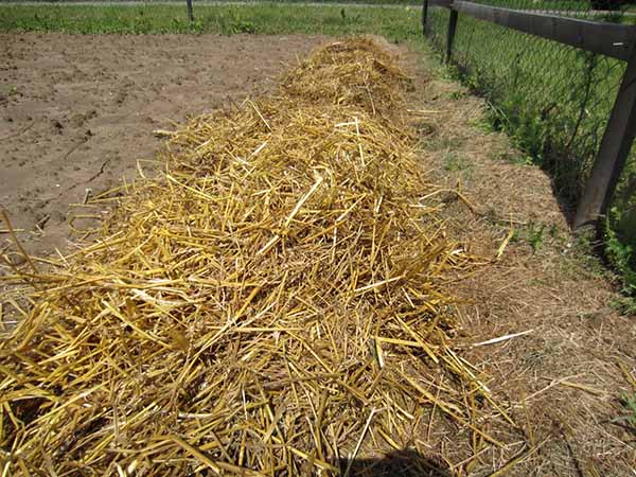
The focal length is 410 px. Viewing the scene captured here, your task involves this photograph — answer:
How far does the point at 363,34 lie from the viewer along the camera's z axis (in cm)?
866

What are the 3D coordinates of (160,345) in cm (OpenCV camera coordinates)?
(-60, 41, 156)

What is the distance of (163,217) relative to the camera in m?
2.27

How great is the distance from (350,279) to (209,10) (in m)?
11.5

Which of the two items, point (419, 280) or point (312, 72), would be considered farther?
point (312, 72)

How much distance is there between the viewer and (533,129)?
10.6 feet

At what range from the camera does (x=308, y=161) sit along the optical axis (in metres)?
2.45

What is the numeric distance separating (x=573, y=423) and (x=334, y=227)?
4.01 ft

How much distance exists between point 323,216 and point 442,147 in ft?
6.28

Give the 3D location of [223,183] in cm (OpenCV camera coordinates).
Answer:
(-58, -33, 247)

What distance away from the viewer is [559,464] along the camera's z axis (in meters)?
1.32

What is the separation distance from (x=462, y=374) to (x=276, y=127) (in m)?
2.30

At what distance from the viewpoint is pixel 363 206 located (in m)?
2.19

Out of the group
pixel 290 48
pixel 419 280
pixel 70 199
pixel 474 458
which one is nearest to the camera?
pixel 474 458

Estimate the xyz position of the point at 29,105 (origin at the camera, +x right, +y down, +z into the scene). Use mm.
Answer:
(-3096, -1426, 4363)

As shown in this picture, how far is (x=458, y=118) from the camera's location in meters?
4.04

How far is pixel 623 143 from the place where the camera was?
208cm

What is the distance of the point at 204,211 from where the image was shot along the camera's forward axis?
2.21 meters

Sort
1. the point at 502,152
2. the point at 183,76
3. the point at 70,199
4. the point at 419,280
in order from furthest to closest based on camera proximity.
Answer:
the point at 183,76
the point at 502,152
the point at 70,199
the point at 419,280

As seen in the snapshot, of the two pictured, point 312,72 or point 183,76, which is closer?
point 312,72

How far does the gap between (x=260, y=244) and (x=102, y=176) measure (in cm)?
184

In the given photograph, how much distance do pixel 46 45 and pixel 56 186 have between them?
5.99 meters
